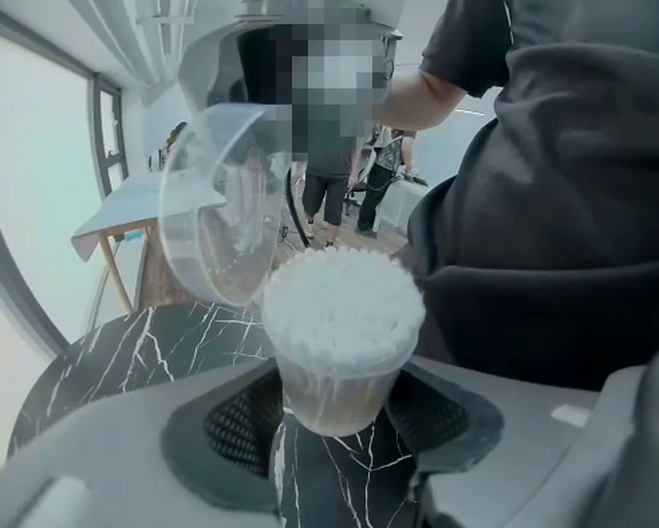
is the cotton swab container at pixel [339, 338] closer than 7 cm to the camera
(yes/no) yes
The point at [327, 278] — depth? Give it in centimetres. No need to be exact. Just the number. 7
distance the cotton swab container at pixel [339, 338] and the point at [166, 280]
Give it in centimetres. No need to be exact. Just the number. 195
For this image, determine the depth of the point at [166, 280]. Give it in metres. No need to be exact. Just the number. 1.43
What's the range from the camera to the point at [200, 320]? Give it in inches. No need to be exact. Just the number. 16
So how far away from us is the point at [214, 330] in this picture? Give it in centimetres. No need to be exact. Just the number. 40
